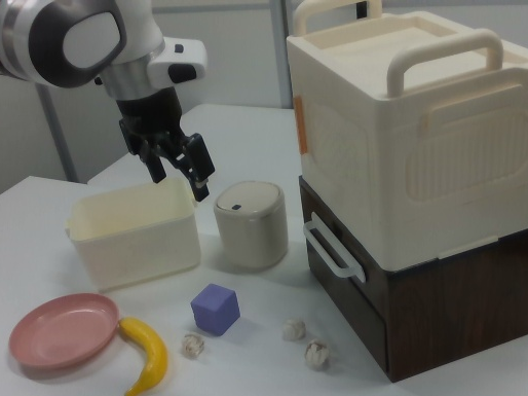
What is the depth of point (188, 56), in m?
0.738
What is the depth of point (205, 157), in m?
0.807
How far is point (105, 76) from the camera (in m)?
0.734
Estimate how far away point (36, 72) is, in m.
0.634
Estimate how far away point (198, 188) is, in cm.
84.3
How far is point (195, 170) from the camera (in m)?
0.804
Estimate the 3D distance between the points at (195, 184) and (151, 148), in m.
0.079
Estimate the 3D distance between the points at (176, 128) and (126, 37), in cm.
13.6
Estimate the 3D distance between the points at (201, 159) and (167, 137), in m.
0.052
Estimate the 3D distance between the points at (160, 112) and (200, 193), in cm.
12.8
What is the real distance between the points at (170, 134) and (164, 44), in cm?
10.9
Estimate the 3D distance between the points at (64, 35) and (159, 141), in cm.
21.8
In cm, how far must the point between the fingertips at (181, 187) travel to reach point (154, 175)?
4.6
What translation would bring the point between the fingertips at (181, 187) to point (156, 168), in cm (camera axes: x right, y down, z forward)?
-3.7, -2.9, 1.1
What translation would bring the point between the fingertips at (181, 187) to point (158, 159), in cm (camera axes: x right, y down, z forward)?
-3.4, -4.1, 0.8
